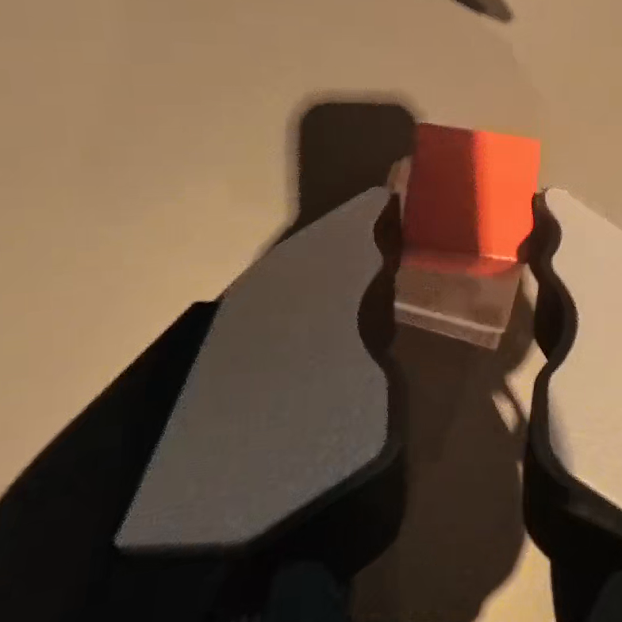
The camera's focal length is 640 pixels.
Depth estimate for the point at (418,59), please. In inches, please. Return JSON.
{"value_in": 9.9}
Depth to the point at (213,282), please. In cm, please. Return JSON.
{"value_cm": 26.1}
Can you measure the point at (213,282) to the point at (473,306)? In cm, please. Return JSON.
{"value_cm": 14.2}
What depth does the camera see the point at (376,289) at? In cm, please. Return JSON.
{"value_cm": 9.9}
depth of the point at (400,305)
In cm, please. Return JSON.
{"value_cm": 14.6}
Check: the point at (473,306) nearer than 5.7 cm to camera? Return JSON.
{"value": false}
